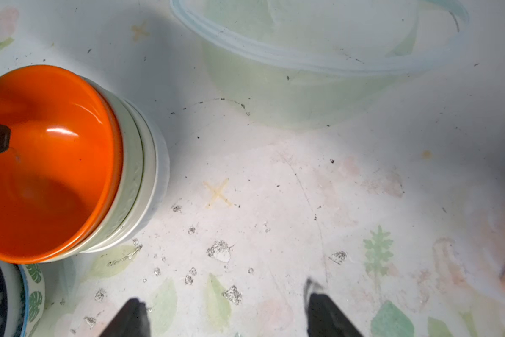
- distance from fingertips to the orange bowl at (31,200): 17.3 cm
